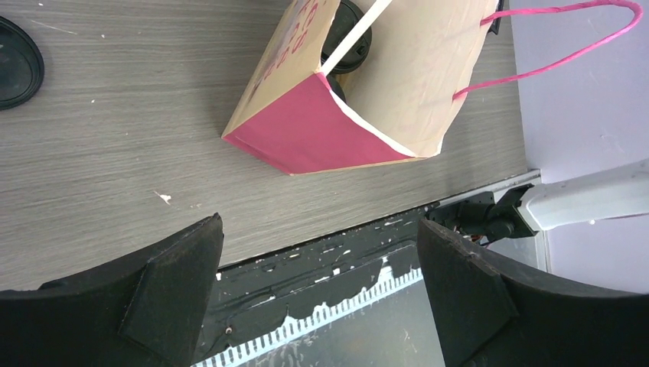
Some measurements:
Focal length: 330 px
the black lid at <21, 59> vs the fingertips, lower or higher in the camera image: higher
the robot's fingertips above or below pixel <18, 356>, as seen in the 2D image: above
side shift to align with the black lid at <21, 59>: 29cm to the left
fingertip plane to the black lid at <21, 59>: 22cm
